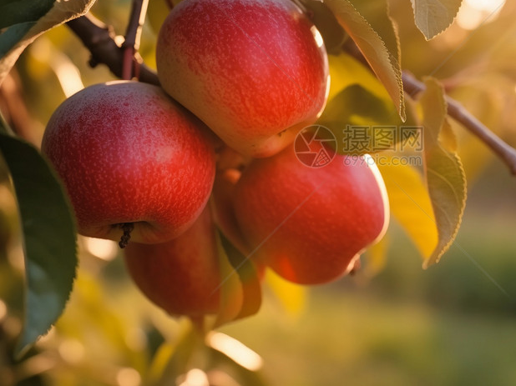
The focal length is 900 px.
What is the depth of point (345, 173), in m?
0.431
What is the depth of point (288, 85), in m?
0.379
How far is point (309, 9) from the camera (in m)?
0.402
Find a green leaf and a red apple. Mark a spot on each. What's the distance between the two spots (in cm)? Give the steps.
Green leaf: pixel (442, 167), depth ≈ 39.4 cm
Red apple: pixel (130, 161), depth ≈ 36.2 cm
Offset across the image ≈ 12.9 cm
Depth offset = 39.4 − 36.2 = 3.2 cm
Distance = √(offset across the image² + depth offset²) = √(12.9² + 3.2²) = 13.3 cm
